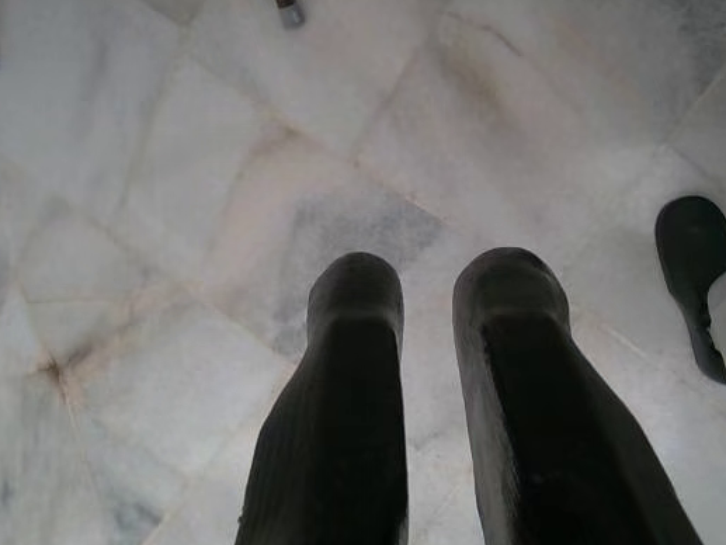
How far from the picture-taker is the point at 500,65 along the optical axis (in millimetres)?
600

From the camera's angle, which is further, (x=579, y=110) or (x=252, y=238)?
(x=252, y=238)

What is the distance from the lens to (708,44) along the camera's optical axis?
1.800 ft

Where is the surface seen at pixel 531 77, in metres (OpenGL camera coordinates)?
(0.178, 0.206, -0.593)

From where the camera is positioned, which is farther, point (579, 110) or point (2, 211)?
point (2, 211)

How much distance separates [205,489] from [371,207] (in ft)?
1.346

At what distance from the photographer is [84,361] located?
2.521 ft

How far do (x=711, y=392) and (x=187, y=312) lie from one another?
598 millimetres

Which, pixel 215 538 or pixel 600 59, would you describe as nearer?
pixel 600 59

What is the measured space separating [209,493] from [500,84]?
1.962 ft

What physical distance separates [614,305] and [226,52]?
52.8cm

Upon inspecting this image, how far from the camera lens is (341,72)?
0.646 m

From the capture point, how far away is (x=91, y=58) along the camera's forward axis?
738 millimetres

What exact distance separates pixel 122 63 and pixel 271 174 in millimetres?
250

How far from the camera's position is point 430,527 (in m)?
0.665

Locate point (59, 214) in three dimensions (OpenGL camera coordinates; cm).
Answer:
(-39.7, 7.7, -76.4)

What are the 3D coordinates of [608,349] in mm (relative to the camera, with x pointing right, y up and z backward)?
(260, -81, -595)

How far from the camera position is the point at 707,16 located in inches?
21.59

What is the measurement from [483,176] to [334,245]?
0.606 ft

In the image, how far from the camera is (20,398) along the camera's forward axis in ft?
2.637

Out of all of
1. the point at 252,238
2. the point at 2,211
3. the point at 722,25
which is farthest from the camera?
the point at 2,211

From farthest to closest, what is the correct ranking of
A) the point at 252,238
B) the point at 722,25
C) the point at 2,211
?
the point at 2,211 → the point at 252,238 → the point at 722,25

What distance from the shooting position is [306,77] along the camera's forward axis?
2.157 feet
